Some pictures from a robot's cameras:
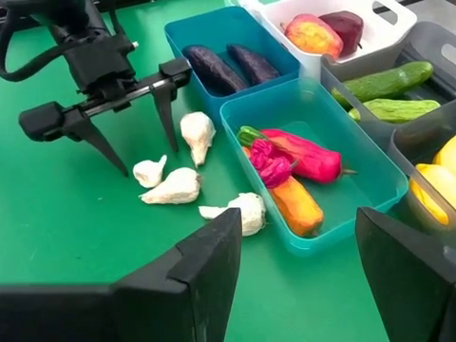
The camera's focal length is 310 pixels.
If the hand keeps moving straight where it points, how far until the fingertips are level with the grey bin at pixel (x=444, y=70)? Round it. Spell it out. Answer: Thirty-six centimetres.
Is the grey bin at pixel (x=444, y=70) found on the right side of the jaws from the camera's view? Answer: Yep.
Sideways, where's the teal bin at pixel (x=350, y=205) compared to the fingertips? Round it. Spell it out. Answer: Eight centimetres right.
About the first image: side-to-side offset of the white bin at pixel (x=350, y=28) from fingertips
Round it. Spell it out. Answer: Eleven centimetres right.
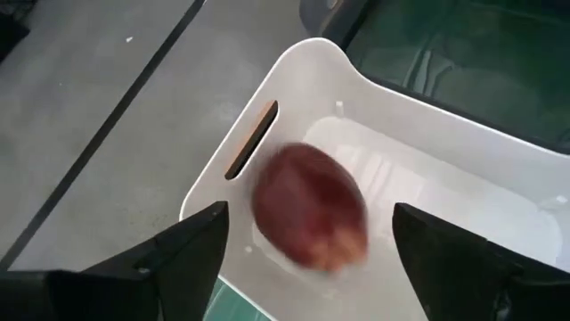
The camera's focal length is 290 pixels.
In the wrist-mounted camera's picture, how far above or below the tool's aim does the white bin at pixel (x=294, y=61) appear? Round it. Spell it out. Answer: Five centimetres up.
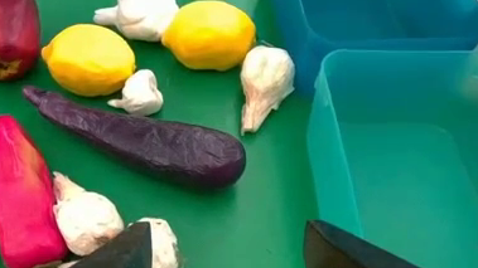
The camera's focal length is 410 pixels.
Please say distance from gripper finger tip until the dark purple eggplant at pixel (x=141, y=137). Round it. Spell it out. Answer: Seventeen centimetres.
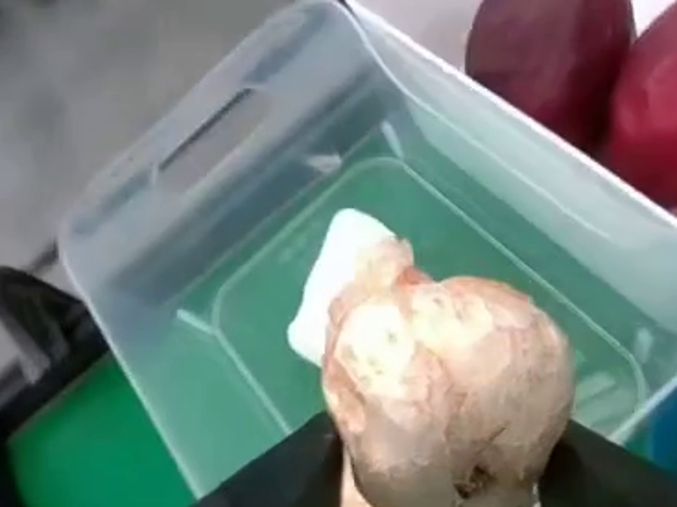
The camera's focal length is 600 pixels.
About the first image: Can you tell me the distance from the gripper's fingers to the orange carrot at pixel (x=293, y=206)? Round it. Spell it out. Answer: Twenty centimetres.
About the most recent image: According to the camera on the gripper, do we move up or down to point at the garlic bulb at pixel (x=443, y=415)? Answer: Up.
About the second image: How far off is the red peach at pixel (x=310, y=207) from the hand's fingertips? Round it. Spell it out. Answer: Five centimetres.
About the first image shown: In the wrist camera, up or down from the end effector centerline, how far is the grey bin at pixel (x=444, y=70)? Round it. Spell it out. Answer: Four centimetres up.
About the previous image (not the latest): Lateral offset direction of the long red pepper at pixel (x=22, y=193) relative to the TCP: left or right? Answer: Left.
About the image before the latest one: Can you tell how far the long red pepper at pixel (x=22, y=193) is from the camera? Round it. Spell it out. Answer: Twenty-four centimetres.
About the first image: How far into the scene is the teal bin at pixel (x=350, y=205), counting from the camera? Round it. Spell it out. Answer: Thirty-four centimetres.
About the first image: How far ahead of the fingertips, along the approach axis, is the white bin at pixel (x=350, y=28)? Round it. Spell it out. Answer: Forty-one centimetres.
